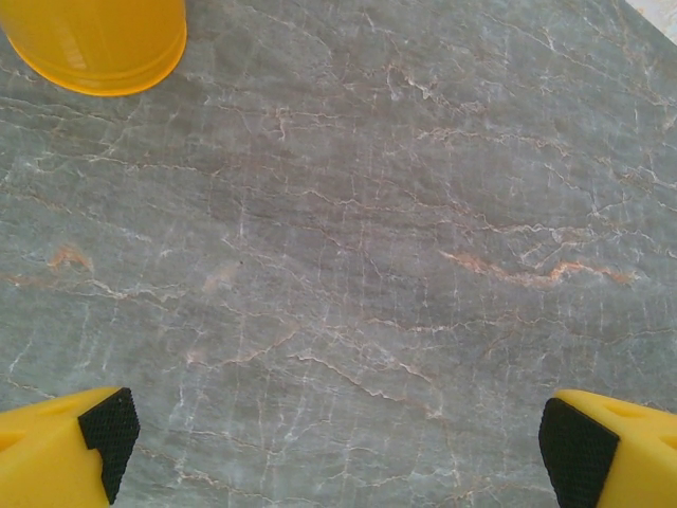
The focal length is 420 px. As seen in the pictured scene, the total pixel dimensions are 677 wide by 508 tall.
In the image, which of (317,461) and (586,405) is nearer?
(586,405)

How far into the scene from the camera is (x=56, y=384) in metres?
0.202

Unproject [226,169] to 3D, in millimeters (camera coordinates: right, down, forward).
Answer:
(-62, -50, 244)

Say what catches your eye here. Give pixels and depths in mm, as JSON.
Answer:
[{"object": "yellow cup", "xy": [101, 43], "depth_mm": 191}]

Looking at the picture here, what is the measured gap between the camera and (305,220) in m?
0.254

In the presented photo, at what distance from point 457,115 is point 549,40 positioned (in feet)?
0.411

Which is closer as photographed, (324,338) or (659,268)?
(324,338)

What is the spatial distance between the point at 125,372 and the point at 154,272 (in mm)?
53

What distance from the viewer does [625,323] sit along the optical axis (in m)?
0.320

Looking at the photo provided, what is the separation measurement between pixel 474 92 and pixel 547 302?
0.537ft

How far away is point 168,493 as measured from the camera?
0.209 meters

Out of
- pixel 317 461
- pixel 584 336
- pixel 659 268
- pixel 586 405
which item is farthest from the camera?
pixel 659 268

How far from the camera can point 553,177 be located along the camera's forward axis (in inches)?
12.62

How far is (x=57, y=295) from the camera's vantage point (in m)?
0.208

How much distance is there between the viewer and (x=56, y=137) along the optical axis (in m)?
0.219

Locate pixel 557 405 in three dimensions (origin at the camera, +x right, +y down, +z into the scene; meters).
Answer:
(0.046, 0.031, 0.085)

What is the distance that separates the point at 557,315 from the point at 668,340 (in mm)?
112

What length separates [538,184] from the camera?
0.315m
